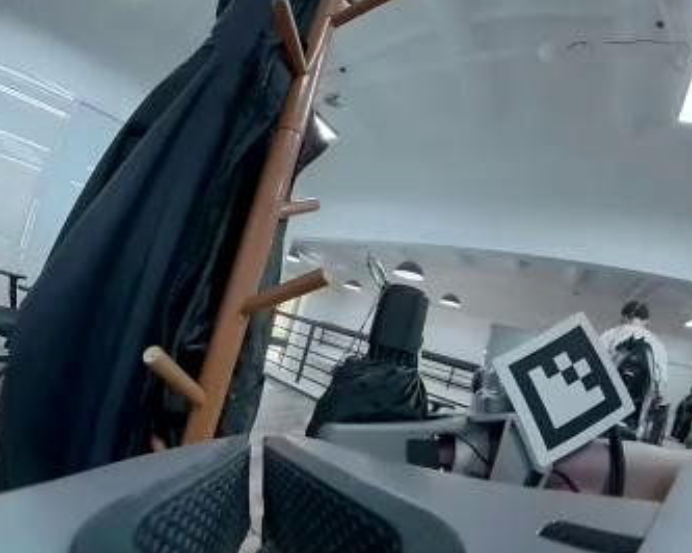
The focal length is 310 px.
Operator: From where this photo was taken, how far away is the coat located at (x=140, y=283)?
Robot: about 27cm
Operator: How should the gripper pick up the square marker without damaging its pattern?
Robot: Hold it gently by its edges.
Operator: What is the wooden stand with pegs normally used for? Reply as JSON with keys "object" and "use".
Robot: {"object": "coat stand", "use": "hanging coats and other clothing"}
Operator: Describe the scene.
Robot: This is a bright indoor space that looks like an office, seen at a tilt from low down. Dark clothing hangs on a wooden stand at the left, and a square black-and-white marker stands out at the right. Further back are a chair draped with dark fabric, a railing, hanging lamps and a person facing away with a backpack.
